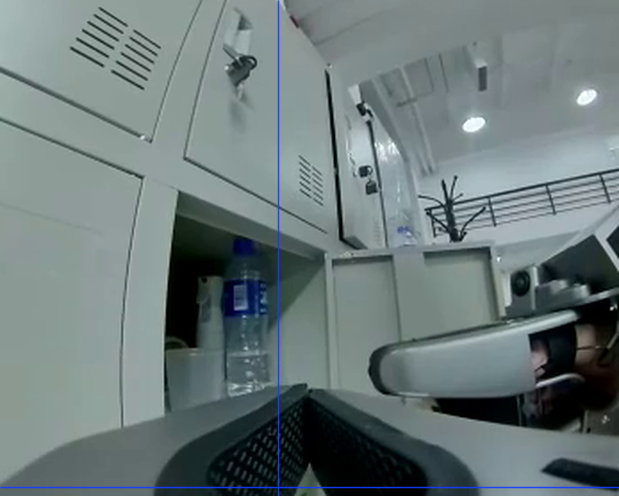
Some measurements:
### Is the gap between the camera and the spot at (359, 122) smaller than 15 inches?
No.

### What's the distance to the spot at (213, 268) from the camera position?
19.3 inches.

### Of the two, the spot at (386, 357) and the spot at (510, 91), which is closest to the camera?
The spot at (386, 357).

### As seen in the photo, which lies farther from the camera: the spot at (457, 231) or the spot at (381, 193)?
The spot at (457, 231).

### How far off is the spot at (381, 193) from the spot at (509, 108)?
210.0 inches.

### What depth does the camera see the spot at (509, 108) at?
156.0 inches.

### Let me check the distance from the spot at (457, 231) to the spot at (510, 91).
172.2 inches.

